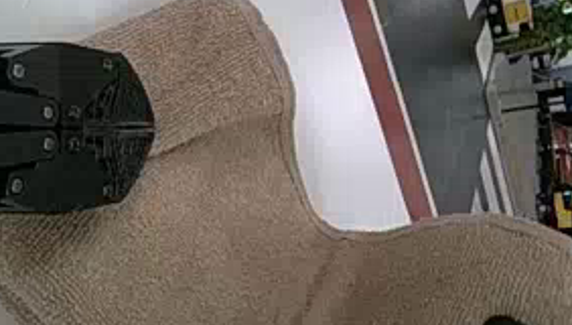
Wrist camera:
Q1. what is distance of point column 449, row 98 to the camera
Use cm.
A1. About 437.0 cm from the camera.

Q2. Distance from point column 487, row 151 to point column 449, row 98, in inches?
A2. roughly 64.1 in

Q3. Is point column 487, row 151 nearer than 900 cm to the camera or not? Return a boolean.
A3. true

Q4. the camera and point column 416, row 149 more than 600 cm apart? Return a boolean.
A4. false

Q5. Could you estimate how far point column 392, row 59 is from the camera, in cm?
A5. About 311.9 cm.

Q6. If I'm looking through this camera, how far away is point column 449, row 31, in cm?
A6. 481.5 cm.

